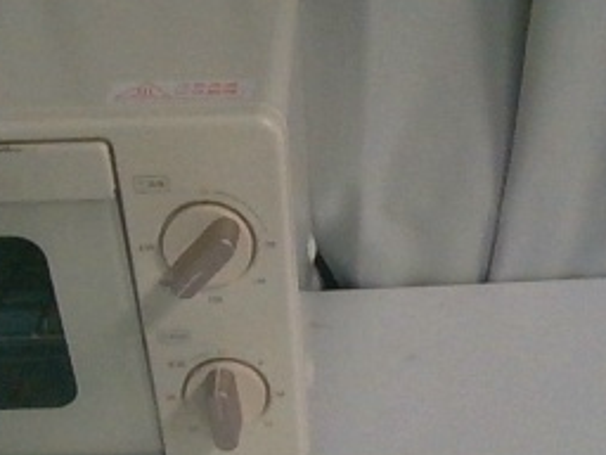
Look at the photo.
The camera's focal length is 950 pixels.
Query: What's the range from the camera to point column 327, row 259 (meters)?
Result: 0.602 m.
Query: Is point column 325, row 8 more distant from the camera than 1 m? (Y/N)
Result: N.
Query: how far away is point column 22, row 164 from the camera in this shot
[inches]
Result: 13.8 in.
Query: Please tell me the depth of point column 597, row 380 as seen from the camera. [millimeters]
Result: 524 mm.
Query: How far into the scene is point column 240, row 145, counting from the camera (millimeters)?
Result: 349 mm.
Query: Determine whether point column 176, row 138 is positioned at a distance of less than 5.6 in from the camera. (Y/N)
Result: N.
